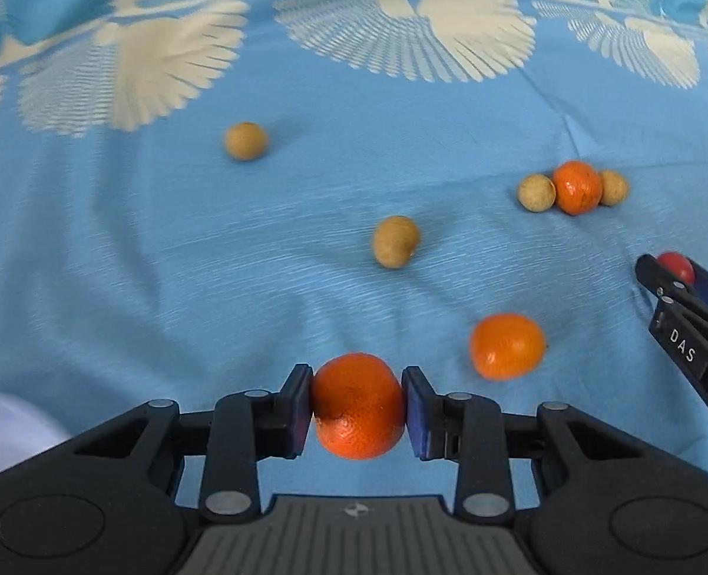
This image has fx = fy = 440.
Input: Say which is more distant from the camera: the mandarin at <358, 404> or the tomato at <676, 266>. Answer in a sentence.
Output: Between the mandarin at <358, 404> and the tomato at <676, 266>, the more distant from the lens is the tomato.
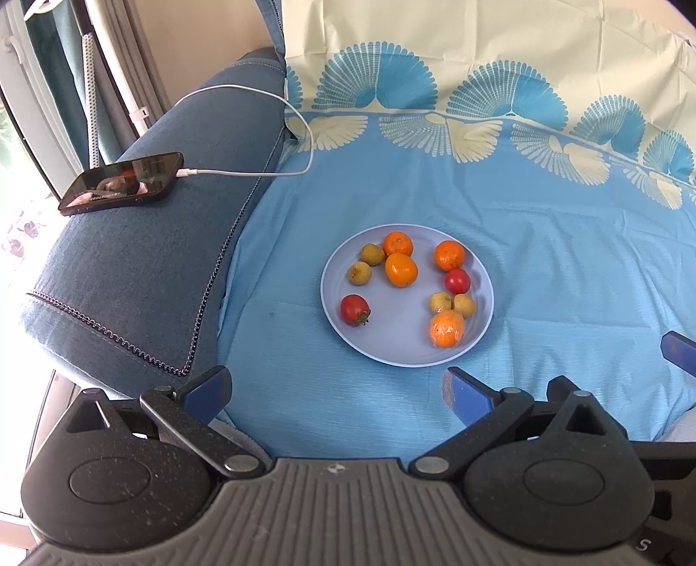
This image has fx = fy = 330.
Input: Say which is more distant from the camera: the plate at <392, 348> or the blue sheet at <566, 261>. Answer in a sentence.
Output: Between the plate at <392, 348> and the blue sheet at <566, 261>, the more distant from the lens is the blue sheet.
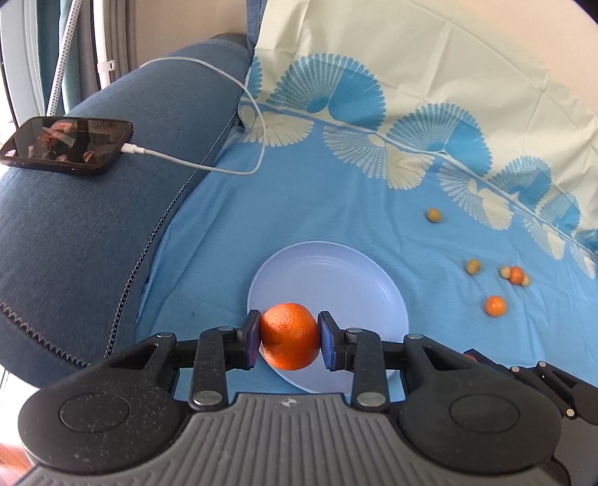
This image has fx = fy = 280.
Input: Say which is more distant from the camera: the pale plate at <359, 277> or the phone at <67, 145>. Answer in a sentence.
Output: Between the pale plate at <359, 277> and the phone at <67, 145>, the more distant from the lens is the pale plate.
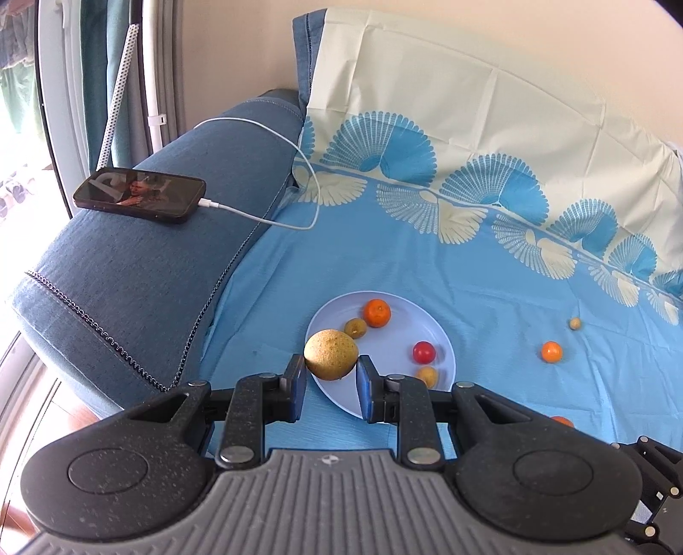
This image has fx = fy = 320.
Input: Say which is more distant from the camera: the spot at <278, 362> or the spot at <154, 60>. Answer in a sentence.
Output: Between the spot at <278, 362> and the spot at <154, 60>, the more distant from the lens is the spot at <154, 60>.
